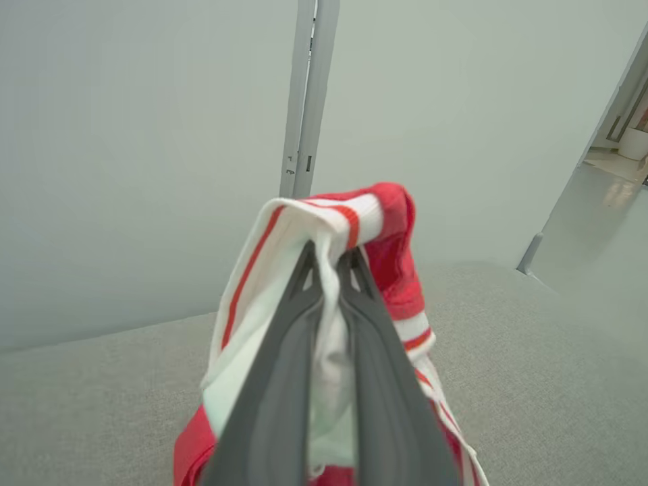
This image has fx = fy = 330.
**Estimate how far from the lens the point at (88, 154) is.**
50.7 centimetres

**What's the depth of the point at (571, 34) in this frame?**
81.5 centimetres

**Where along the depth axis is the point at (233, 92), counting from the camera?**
55.7 centimetres

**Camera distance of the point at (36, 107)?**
44.7 centimetres

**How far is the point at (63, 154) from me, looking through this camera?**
49.1 centimetres

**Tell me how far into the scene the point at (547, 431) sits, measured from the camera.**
38.0 centimetres

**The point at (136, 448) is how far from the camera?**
29.0 centimetres

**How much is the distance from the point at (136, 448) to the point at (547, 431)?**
43.7 centimetres

